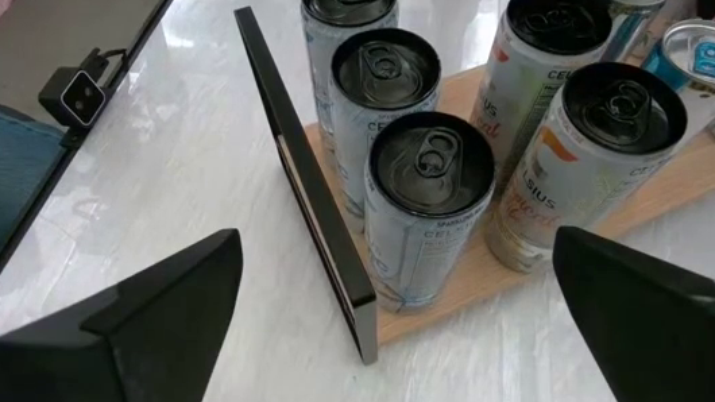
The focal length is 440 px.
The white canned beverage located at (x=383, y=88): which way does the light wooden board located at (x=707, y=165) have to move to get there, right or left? left
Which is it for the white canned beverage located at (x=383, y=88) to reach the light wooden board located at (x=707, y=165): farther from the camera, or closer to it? farther
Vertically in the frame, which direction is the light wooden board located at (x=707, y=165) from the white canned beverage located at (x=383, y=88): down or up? down
